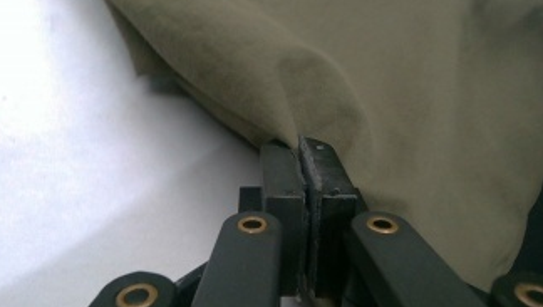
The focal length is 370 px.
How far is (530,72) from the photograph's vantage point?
0.219 meters

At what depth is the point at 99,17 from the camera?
0.160 m

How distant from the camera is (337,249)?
81mm

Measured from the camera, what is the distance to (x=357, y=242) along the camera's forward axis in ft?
0.226

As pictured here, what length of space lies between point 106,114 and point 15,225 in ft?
0.161

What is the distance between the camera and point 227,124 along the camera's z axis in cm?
14.5

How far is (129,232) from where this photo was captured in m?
0.115

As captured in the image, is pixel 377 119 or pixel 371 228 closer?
pixel 371 228

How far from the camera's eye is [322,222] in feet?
0.261

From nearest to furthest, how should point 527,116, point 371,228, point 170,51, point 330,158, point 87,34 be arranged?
1. point 371,228
2. point 330,158
3. point 170,51
4. point 87,34
5. point 527,116

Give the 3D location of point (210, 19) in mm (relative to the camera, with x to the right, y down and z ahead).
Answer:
(-21, -45, 122)

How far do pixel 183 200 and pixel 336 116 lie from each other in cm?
6.1

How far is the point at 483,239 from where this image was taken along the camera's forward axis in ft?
0.469

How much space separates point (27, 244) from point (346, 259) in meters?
0.092

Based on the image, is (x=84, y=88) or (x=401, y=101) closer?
(x=84, y=88)

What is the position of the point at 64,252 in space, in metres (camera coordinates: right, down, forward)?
(-0.062, 0.030, 0.106)

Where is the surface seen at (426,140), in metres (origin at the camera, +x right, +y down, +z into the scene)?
(0.066, -0.006, 0.158)

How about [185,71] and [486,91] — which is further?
[486,91]

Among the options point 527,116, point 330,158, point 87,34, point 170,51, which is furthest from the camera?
point 527,116

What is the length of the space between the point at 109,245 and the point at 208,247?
3.1 cm

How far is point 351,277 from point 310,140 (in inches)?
1.75

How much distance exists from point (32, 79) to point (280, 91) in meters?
0.095

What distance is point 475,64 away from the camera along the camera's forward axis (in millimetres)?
205
